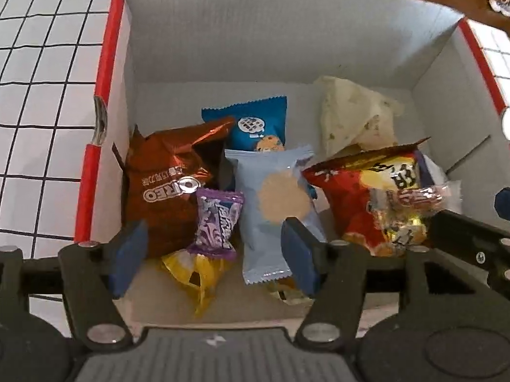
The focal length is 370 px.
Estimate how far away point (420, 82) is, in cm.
31.8
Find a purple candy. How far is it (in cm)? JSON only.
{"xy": [219, 208], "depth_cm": 21.4}
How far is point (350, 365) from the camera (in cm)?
5.0
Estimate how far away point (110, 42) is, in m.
0.206
